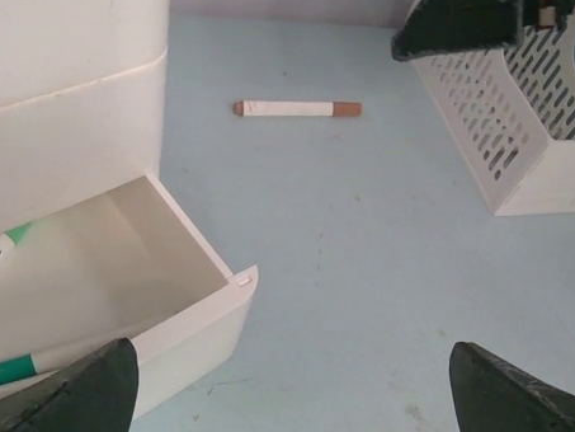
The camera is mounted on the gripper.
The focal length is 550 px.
Which half of the photo could be discarded by mistake without losing the part of the bottom drawer @ (116, 267), right or left?
a) left
b) right
b
Hit the bottom drawer @ (116, 267) sideways toward the nearest side edge of the frame. Which way is that, left or right?
a) left
b) right
a
Suppose the right side of the image were blacked out. Would the teal cap @ (14, 369) be hidden?
a) no
b) yes
a
